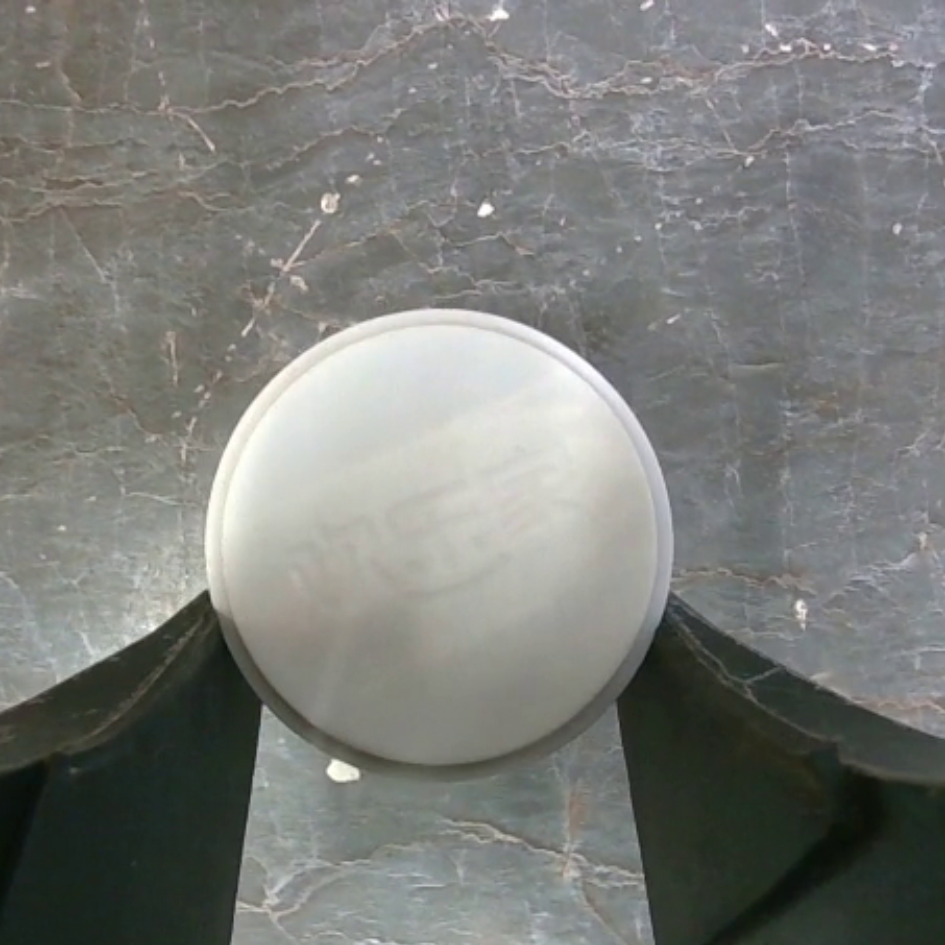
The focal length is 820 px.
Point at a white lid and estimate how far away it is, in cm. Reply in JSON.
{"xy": [441, 512], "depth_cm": 11.0}
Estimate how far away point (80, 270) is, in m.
0.19
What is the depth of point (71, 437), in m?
0.19
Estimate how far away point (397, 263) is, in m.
0.19
